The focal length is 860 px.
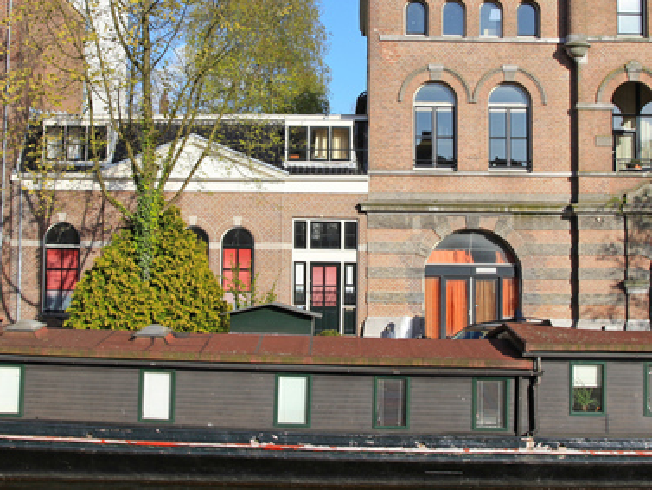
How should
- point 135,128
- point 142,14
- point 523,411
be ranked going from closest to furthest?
point 523,411 < point 142,14 < point 135,128

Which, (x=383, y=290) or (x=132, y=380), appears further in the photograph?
(x=383, y=290)

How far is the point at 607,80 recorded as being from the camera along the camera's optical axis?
28.0 meters

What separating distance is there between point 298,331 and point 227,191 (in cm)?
833

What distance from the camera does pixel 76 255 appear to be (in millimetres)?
28333

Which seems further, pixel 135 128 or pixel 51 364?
pixel 135 128

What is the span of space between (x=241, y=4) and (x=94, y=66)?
11.2 meters

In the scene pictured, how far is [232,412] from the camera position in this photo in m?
16.5

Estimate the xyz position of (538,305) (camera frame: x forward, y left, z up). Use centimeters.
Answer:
(2788, -686, -192)

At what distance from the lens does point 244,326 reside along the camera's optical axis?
68.8 feet

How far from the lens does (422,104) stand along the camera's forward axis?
1117 inches

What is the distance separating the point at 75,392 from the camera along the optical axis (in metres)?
16.6

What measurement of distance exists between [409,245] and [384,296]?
185 cm

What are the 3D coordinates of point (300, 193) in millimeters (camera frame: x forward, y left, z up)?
(28006, 842, 1710)

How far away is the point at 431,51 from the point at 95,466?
17.7 m

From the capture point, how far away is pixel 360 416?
649 inches

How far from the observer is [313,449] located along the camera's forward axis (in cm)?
1601

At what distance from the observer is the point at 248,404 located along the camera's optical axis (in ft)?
54.1

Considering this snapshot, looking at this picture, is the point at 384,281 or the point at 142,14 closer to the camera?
the point at 142,14

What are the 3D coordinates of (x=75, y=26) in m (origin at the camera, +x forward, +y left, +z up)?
(21.41, 6.32, 5.50)

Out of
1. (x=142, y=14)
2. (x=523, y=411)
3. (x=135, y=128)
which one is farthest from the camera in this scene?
(x=135, y=128)

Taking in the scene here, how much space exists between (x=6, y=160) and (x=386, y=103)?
12.5 meters

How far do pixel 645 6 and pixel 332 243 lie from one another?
13.1 meters
